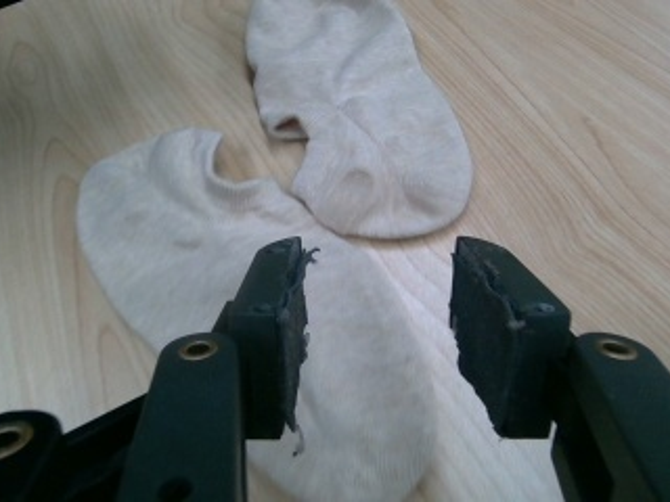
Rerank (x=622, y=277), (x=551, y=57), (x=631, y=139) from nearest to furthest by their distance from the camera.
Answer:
(x=622, y=277) < (x=631, y=139) < (x=551, y=57)

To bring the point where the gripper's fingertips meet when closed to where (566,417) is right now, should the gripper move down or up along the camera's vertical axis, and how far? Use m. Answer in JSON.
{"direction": "down", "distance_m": 0.019}

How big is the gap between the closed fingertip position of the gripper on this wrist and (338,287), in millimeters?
66

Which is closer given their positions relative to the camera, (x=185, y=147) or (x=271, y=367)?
(x=271, y=367)

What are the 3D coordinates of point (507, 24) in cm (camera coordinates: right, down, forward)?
(9.4, -12.3, 24.4)

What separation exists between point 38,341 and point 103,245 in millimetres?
45

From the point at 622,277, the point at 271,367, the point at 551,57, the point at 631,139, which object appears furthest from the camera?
the point at 551,57

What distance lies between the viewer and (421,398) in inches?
6.04

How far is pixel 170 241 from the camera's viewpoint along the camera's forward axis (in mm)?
194

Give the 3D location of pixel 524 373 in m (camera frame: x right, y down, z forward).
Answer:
(0.030, 0.020, 0.072)

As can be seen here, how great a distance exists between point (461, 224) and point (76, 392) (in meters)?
0.161

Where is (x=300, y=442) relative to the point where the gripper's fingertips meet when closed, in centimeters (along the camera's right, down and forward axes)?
(-2.2, 5.7, 3.9)

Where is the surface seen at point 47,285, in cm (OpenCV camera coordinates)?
(-12.1, 1.5, 19.2)

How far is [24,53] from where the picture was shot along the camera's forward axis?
27.5cm

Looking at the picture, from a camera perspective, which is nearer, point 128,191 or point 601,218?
point 601,218

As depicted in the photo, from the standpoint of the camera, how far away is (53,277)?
19.4 cm

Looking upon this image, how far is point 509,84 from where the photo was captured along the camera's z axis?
0.725ft

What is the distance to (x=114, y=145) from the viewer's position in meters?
0.229

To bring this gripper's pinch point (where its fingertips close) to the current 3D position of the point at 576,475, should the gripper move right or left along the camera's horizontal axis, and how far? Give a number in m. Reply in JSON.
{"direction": "right", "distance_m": 0.025}

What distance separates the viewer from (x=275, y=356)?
0.241 feet

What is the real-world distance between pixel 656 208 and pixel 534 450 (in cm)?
11.1

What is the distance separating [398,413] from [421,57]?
0.588 ft

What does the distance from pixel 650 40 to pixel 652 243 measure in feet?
0.405

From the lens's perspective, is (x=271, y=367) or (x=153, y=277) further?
(x=153, y=277)

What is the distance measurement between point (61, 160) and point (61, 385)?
11.7 centimetres

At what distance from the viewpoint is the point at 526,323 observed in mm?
69

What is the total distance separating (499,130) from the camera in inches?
8.18
